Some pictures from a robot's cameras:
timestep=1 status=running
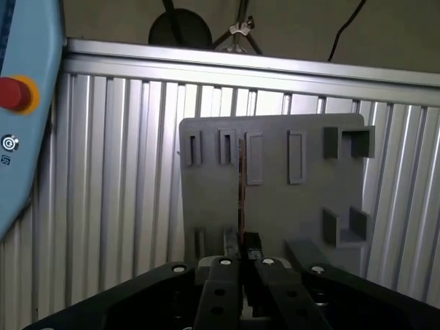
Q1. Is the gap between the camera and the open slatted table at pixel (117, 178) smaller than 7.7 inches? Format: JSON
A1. {"value": false}

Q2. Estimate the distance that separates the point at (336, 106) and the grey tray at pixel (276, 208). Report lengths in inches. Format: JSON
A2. {"value_in": 5.3}

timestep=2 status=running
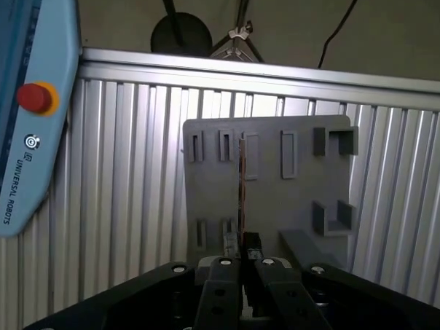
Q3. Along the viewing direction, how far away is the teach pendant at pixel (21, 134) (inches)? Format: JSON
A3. {"value_in": 12.4}

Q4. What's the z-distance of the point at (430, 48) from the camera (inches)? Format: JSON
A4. {"value_in": 43.9}

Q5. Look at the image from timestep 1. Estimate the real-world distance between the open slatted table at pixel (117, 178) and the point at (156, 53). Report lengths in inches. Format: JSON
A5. {"value_in": 5.7}

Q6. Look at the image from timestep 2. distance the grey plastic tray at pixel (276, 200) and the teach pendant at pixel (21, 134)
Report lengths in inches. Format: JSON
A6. {"value_in": 12.0}

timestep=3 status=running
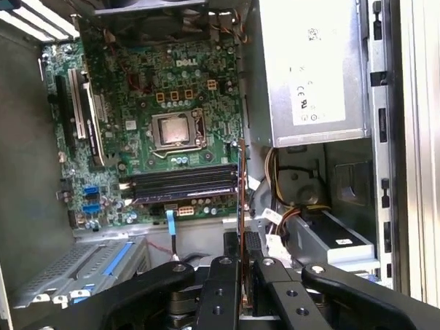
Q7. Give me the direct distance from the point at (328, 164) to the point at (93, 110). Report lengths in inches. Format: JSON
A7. {"value_in": 11.7}

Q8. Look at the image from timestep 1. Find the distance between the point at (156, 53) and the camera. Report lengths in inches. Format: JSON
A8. {"value_in": 12.3}

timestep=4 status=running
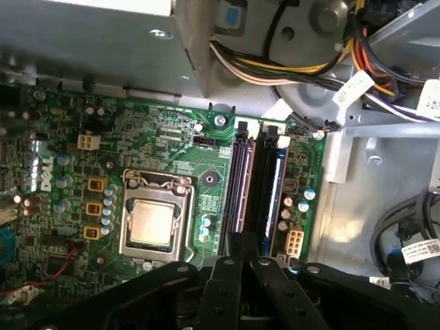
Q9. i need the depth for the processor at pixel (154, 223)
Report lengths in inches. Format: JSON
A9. {"value_in": 8.3}

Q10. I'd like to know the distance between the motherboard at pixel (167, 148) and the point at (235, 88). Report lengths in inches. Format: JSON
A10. {"value_in": 2.7}

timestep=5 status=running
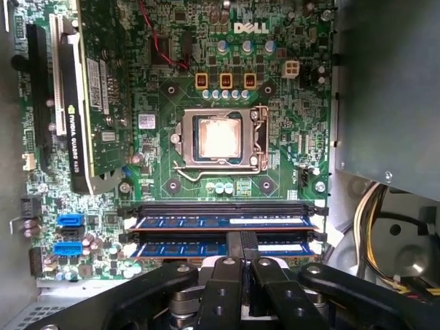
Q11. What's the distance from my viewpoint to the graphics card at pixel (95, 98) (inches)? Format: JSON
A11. {"value_in": 6.3}

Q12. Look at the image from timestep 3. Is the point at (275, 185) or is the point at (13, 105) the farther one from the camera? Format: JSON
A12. {"value": "point at (275, 185)"}

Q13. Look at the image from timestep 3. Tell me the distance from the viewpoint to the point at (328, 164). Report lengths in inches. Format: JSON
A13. {"value_in": 15.3}

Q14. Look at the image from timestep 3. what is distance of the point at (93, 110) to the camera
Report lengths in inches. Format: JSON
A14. {"value_in": 11.9}

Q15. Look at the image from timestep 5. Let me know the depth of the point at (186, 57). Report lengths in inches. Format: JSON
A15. {"value_in": 8.6}

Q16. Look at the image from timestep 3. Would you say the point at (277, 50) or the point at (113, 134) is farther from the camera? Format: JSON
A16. {"value": "point at (113, 134)"}

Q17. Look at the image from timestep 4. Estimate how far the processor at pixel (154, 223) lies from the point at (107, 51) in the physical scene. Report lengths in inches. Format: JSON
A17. {"value_in": 5.3}

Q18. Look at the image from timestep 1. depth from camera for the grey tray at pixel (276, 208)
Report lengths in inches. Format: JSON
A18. {"value_in": 13.0}

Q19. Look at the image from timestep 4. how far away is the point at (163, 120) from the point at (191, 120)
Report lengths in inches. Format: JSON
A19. {"value_in": 0.8}

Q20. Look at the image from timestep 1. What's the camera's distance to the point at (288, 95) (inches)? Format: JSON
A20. {"value_in": 12.8}

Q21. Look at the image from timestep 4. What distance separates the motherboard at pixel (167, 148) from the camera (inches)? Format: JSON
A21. {"value_in": 8.3}

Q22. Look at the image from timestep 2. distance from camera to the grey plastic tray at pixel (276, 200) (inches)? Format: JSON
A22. {"value_in": 14.3}

